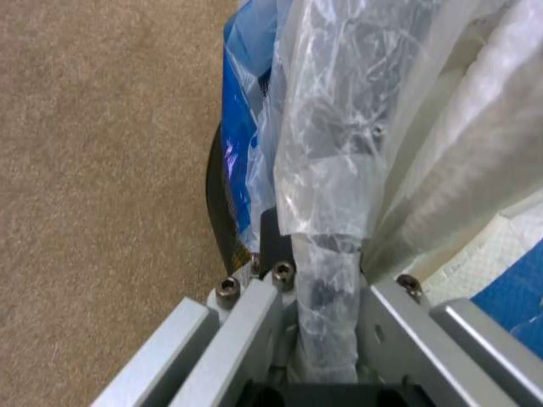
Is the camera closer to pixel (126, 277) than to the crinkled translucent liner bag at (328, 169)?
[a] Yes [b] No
[b] No
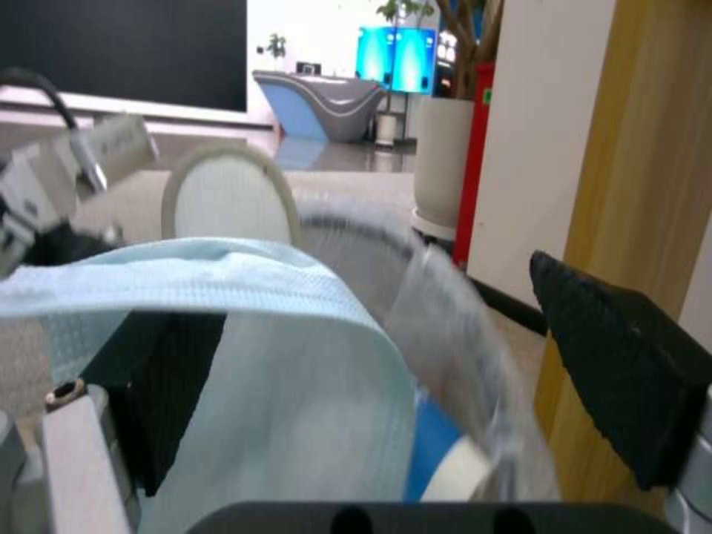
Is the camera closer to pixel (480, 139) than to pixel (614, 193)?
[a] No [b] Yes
[a] No
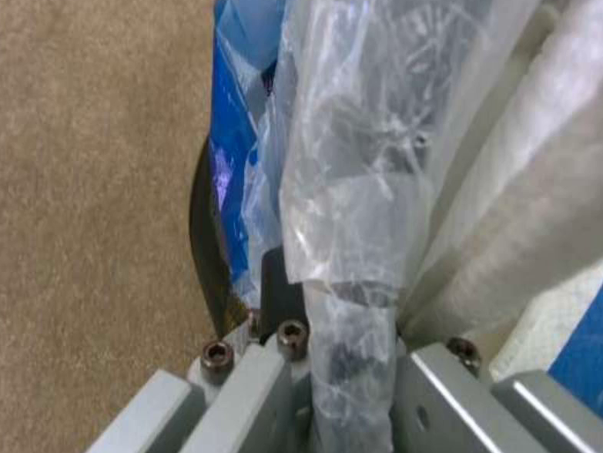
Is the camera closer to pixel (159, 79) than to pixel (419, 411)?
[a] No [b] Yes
[a] No
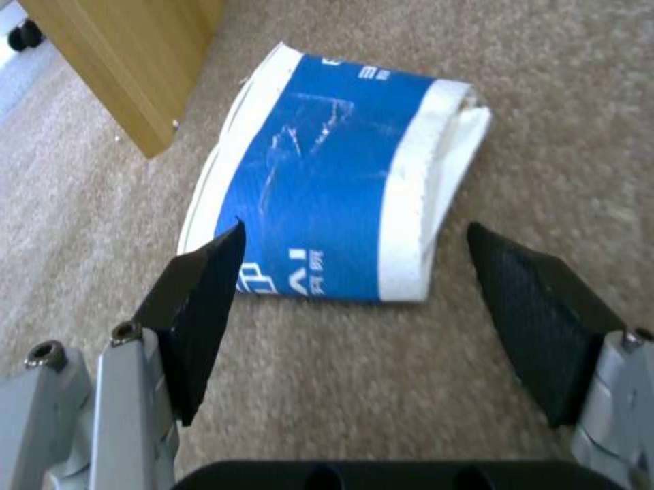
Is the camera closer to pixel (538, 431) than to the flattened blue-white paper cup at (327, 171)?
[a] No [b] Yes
[b] Yes
